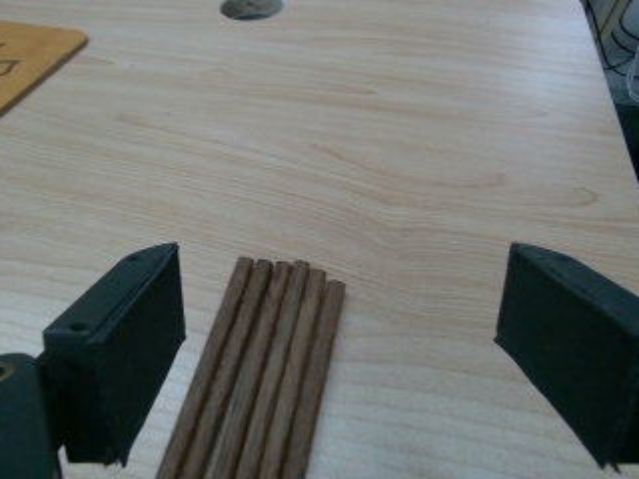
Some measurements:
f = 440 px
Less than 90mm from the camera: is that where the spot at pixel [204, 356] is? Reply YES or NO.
NO
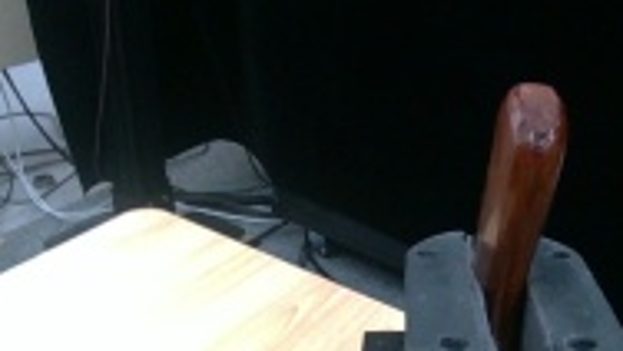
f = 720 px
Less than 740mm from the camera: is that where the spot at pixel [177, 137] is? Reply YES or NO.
NO
